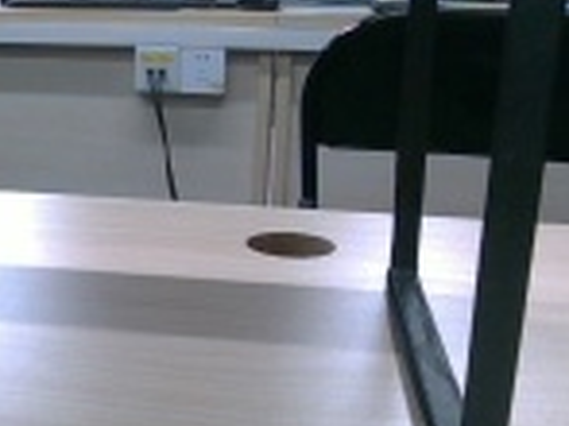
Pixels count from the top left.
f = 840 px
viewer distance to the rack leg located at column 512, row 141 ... 23 centimetres
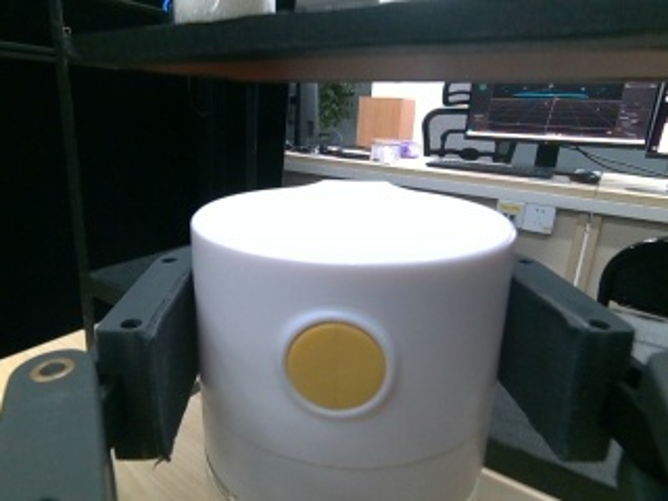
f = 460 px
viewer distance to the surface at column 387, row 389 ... 7 centimetres
